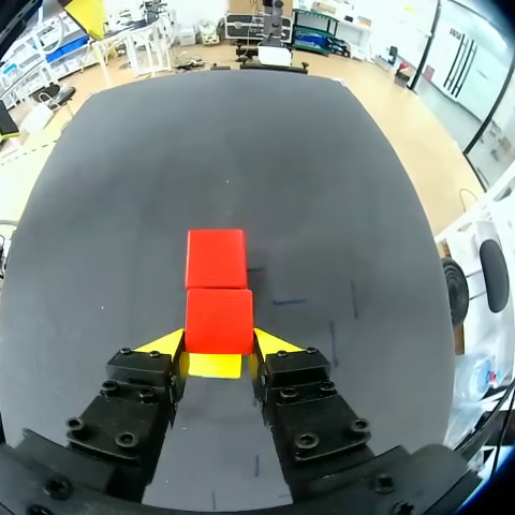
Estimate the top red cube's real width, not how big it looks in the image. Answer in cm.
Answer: 2.8 centimeters
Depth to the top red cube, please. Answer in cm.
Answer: 11.1 centimeters
